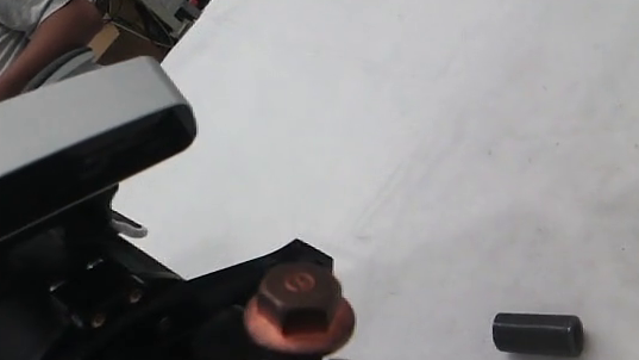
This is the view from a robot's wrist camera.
Input: Estimate the camera's range to the loose black sleeve. Tell me briefly.
Output: Roughly 10 inches from the viewpoint.
